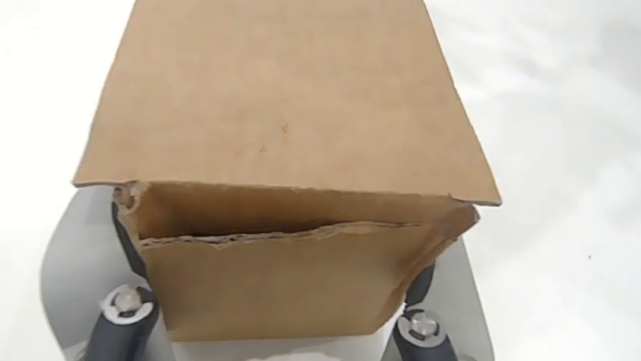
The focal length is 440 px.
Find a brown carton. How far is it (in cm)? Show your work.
Pixel: (284, 141)
Endpoints: (84, 151), (491, 175)
Size in the image = sqrt((491 - 84)^2 + (175 - 151)^2) = 408 px
True size: about 8.7 cm
Depth = focal length * true size / size in the image = 440 * 8.7 / 408 = 9.4 cm
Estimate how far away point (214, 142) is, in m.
0.093
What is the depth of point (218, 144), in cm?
9.3
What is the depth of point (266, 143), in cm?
9.4
